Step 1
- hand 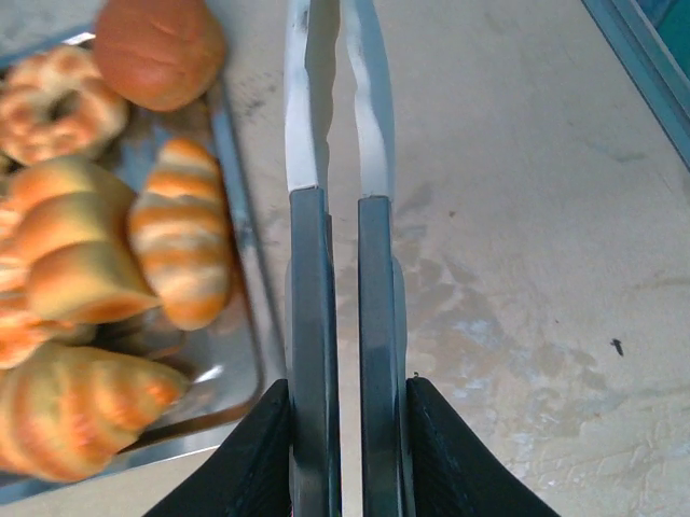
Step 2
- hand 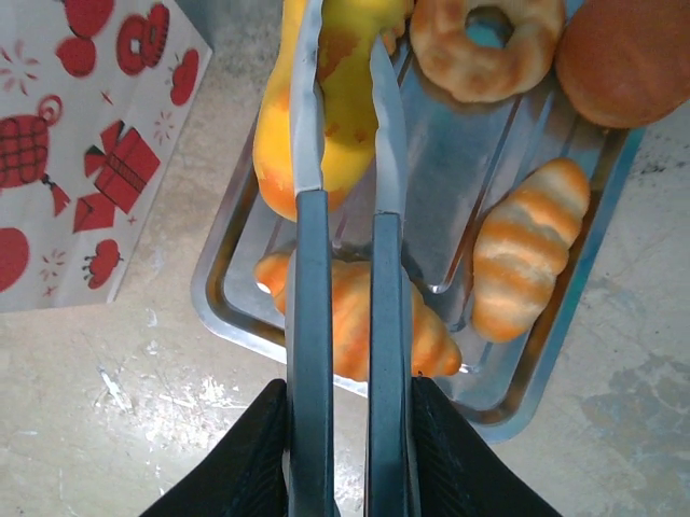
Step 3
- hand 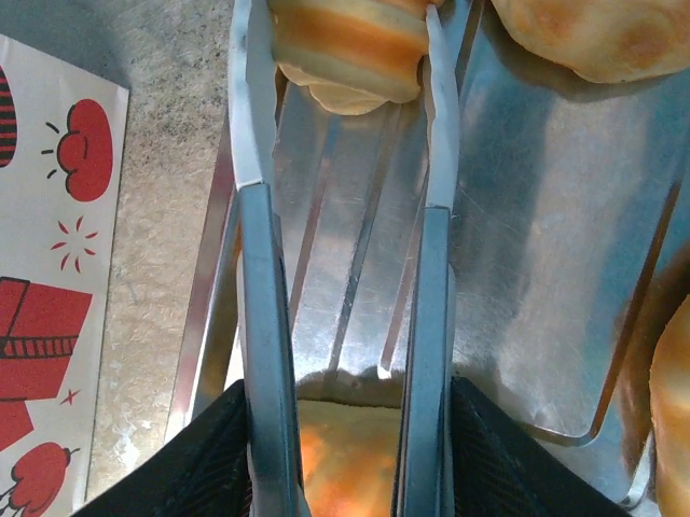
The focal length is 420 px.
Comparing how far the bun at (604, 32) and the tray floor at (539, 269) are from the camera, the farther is the tray floor.
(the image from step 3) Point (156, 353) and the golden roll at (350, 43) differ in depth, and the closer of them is the golden roll at (350, 43).
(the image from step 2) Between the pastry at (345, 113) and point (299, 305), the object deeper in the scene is the pastry at (345, 113).
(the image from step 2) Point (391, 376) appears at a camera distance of 0.08 metres.
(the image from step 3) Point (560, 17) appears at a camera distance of 0.13 metres.
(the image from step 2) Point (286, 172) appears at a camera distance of 0.15 metres.
